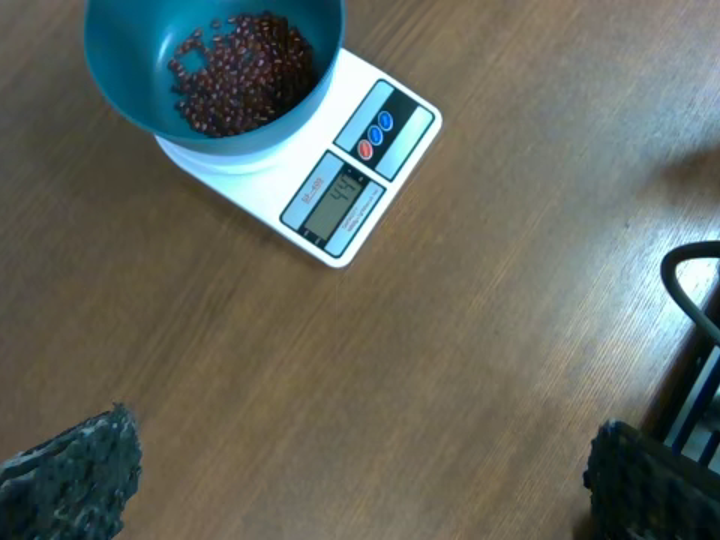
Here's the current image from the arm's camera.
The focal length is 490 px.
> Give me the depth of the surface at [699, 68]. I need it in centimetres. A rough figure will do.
Roughly 41cm from the viewpoint.
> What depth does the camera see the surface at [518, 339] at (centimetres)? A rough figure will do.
That's 37cm.
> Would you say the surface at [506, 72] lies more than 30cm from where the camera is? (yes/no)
yes
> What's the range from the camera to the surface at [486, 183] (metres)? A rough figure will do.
0.39m from the camera.
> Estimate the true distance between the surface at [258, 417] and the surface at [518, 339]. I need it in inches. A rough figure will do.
Looks like 8in.
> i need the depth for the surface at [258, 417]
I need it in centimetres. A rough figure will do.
Around 37cm.
